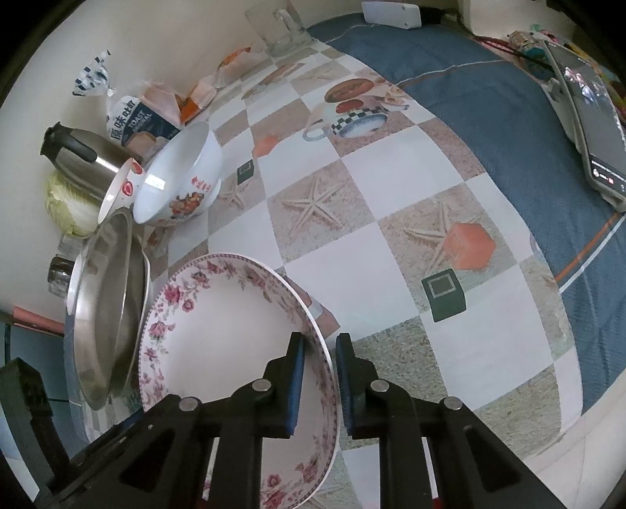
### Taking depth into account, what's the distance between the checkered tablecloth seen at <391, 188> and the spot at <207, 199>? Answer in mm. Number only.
156

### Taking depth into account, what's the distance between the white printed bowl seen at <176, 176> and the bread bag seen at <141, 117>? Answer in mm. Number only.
237

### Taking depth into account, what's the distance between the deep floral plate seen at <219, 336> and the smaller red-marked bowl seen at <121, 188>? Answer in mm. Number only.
258

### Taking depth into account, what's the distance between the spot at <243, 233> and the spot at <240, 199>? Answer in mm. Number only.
37

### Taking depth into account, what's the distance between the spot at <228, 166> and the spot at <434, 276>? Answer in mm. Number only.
219

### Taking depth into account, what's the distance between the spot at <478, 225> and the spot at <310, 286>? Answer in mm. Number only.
109

